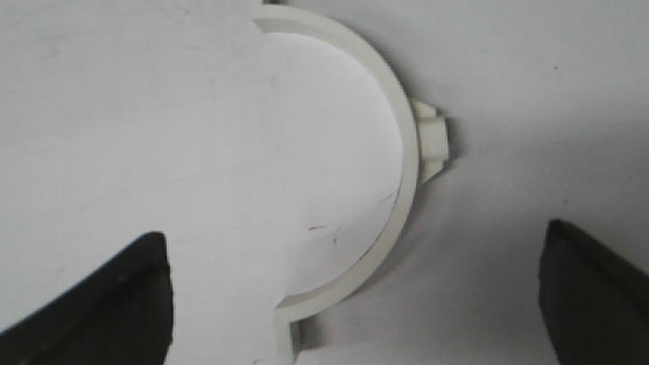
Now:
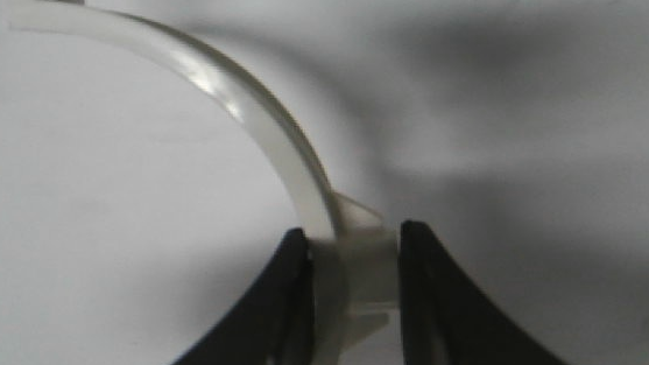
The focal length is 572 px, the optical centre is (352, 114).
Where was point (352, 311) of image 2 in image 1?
moved
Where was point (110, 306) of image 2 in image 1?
out of view
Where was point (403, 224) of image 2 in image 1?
on the gripper
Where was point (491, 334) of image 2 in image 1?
on the gripper
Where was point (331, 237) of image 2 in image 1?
moved
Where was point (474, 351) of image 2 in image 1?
on the gripper
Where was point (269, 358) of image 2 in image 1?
on the gripper
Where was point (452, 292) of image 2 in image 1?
on the gripper
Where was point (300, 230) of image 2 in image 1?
on the gripper
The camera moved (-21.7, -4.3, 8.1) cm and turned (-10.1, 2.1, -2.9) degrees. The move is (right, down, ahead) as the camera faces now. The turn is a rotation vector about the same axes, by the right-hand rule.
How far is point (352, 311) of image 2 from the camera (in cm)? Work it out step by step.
Match in image 1: it moved, so can't triangulate
Estimated depth ~ 10.9 cm
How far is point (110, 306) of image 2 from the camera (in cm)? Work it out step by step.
Match in image 1: out of view, so can't triangulate
Estimated depth ~ 16.7 cm
